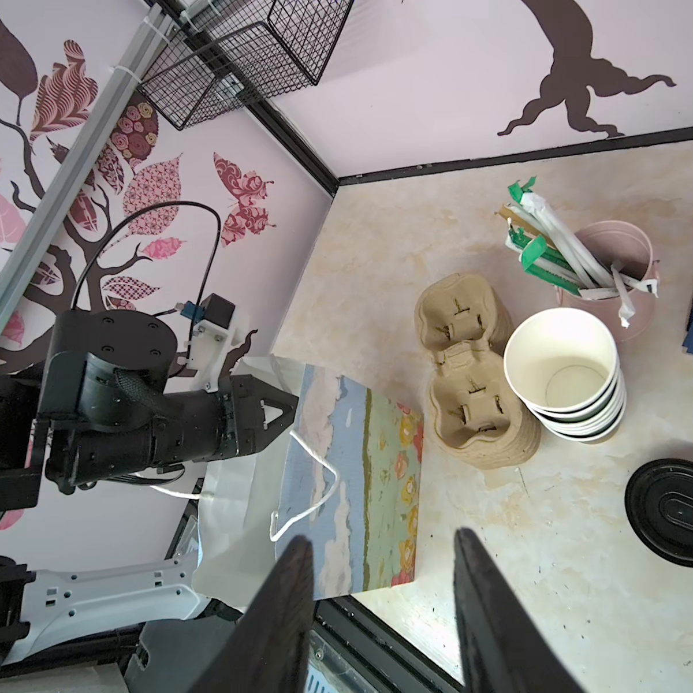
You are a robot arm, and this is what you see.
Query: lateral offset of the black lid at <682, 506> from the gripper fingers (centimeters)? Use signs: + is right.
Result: +29.5
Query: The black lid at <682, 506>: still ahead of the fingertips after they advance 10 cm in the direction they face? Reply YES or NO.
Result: YES.
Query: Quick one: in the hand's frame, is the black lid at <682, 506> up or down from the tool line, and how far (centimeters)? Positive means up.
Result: -22.6
